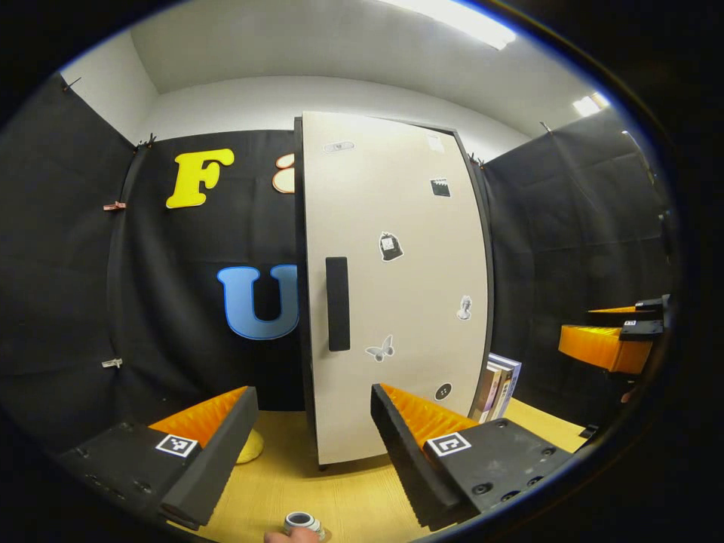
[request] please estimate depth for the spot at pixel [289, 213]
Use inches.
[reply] Looking through the camera, the spot at pixel [289, 213] is about 32.2 in away.
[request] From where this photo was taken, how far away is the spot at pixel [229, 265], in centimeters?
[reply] Measured from the camera, the spot at pixel [229, 265] is 71.5 cm away.
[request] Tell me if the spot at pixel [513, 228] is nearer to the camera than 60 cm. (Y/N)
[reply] N
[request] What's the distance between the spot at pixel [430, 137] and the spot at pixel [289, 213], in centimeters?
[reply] Taking depth into account, the spot at pixel [430, 137] and the spot at pixel [289, 213] are 57.2 cm apart.
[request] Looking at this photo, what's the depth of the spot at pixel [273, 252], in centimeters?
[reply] The spot at pixel [273, 252] appears at a camera distance of 76.9 cm.
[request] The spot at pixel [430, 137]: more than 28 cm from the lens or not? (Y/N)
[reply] Y
